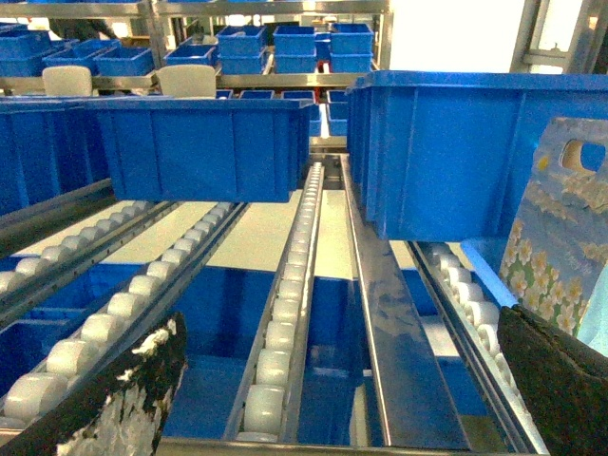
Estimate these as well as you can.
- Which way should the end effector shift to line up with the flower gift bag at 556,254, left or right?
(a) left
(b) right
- (b) right
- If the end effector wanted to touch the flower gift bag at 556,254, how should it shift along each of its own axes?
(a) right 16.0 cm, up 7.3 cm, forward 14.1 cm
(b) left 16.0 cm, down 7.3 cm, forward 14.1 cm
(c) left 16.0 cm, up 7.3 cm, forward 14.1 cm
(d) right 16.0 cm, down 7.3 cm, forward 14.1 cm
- (d) right 16.0 cm, down 7.3 cm, forward 14.1 cm
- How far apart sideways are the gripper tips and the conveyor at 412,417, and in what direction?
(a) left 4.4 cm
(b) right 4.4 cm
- (b) right 4.4 cm
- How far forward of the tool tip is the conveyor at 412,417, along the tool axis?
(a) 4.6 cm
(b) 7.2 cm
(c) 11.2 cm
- (a) 4.6 cm
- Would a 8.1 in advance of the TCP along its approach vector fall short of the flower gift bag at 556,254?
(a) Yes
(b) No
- (b) No
